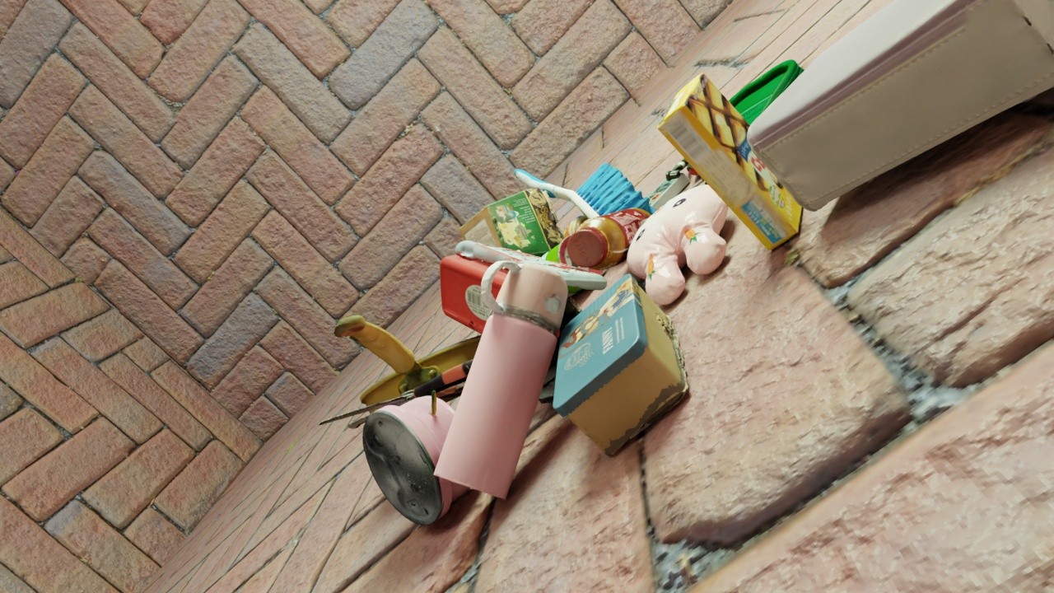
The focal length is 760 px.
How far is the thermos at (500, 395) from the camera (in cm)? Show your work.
Edge pixels: (532, 264), (475, 489)
Physical size parallel to the image plane ≈ 20.1 cm
Size in pixels = √((532 - 475)² + (489 - 264)²) = 232 px
Depth = focal length · physical size / size in pixels = 760 · 20.1 / 232 = 65.8 cm
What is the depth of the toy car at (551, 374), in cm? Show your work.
Edge pixels: (574, 299), (544, 403)
Physical size parallel to the image plane ≈ 11.1 cm
Size in pixels = √((574 - 544)² + (403 - 299)²) = 108 px
Depth = focal length · physical size / size in pixels = 760 · 11.1 / 108 = 78.1 cm
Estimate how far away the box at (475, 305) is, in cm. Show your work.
Edge pixels: (447, 256), (602, 289)
Physical size parallel to the image plane ≈ 17.0 cm
Size in pixels = √((602 - 447)² + (289 - 256)²) = 158 px
Depth = focal length · physical size / size in pixels = 760 · 17.0 / 158 = 81.8 cm
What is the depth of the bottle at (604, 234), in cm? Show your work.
Edge pixels: (564, 239), (647, 217)
Physical size parallel to the image plane ≈ 9.6 cm
Size in pixels = √((647 - 564)² + (239 - 217)²) = 86 px
Depth = focal length · physical size / size in pixels = 760 · 9.6 / 86 = 84.8 cm
